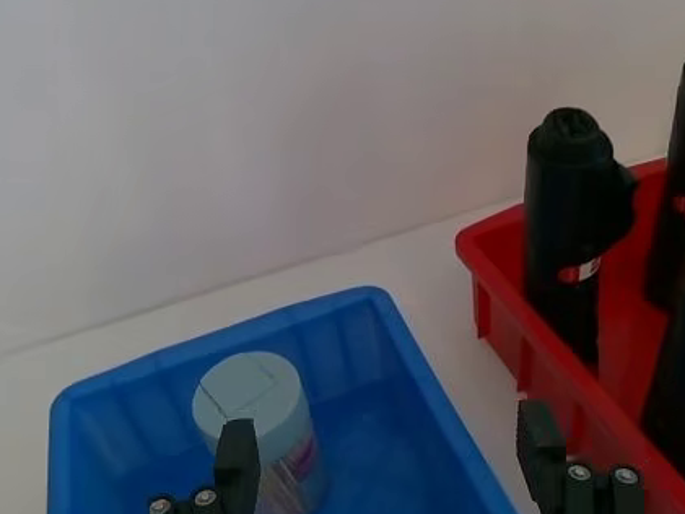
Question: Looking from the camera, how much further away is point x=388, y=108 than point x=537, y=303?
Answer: approx. 9.5 cm

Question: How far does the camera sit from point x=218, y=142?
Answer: approx. 40.0 cm

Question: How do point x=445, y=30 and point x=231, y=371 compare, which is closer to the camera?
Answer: point x=231, y=371

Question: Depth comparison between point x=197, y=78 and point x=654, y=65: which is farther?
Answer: point x=654, y=65

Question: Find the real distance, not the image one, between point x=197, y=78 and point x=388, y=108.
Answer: approx. 12.6 cm

